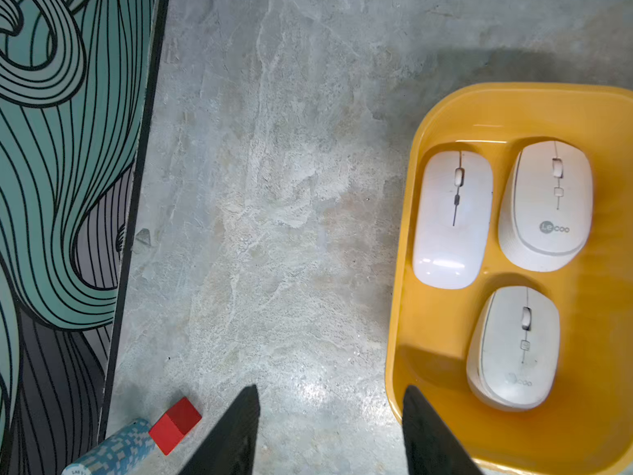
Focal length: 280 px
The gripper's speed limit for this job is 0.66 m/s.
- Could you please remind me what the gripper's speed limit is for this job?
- 0.66 m/s.
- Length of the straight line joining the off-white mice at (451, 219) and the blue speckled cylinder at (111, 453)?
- The estimated distance from the blue speckled cylinder at (111, 453) to the off-white mice at (451, 219) is 38.9 centimeters.
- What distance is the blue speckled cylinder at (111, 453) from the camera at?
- The blue speckled cylinder at (111, 453) appears at a camera distance of 28.6 centimeters.
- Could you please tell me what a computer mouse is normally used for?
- It is used to move a pointer and click on items on a computer screen.
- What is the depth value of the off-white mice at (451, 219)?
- Measured from the camera, the off-white mice at (451, 219) is 21.5 centimeters away.
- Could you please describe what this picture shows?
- A gripper is above a grey stone-like surface with a yellow tray holding three white computer mice, a small red block and a blue patterned cylinder near the lower left, and a wavy-patterned panel along the left side.
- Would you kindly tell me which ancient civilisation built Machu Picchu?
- Machu Picchu was built by the Inca.
